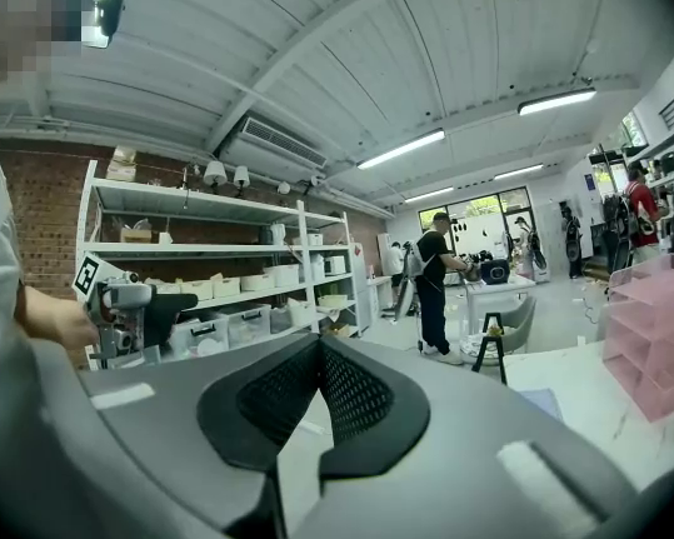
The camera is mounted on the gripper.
Between the spot at pixel 385,79 and the spot at pixel 374,215, the one that comes first in depth is the spot at pixel 385,79.
Taking depth into account, the spot at pixel 374,215 and the spot at pixel 450,125 are 3.8 m apart.
The distance separating the spot at pixel 432,302 and the spot at pixel 365,165 is roughly 1.9 m.
